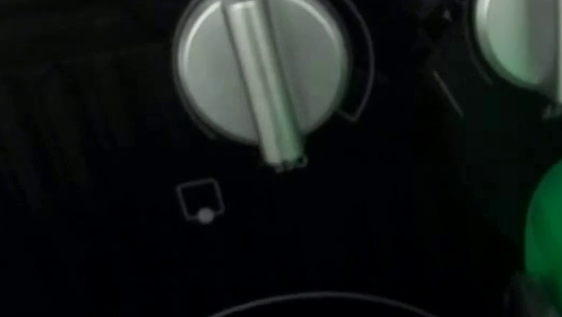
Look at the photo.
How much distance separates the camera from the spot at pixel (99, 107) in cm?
20.9 cm or so.
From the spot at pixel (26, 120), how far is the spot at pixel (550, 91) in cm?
Roughly 13.1 cm in a straight line.
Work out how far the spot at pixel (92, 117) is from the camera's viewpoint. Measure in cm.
The depth is 21.0 cm.
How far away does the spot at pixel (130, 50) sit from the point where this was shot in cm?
20.4 cm, roughly.
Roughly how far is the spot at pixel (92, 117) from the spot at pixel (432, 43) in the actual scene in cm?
About 8.8 cm apart.
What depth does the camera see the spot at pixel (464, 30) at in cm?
Estimated at 20.2 cm.
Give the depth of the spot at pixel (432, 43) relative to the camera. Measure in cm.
20.3 cm from the camera.
